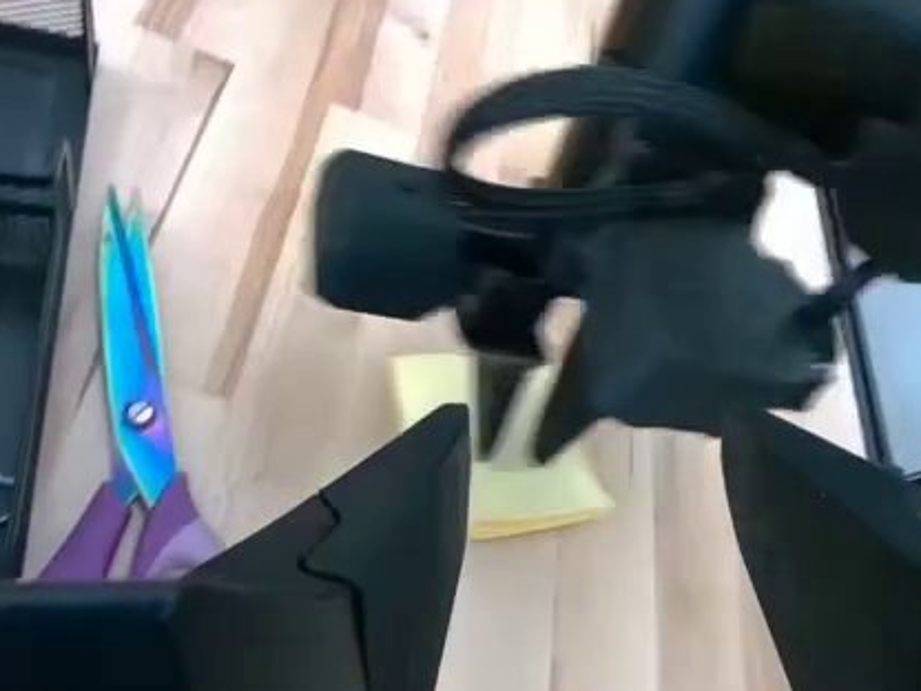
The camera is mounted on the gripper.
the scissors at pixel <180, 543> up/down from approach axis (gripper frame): down: 0.09 m
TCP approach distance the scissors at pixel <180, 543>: 0.09 m
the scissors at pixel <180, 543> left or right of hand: left
